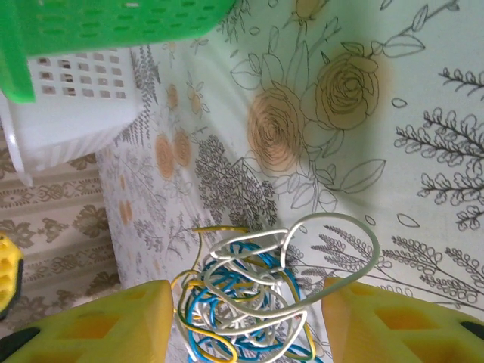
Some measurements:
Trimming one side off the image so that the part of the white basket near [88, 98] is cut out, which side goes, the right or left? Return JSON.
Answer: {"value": "left"}
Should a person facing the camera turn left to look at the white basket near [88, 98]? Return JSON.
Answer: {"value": "no"}
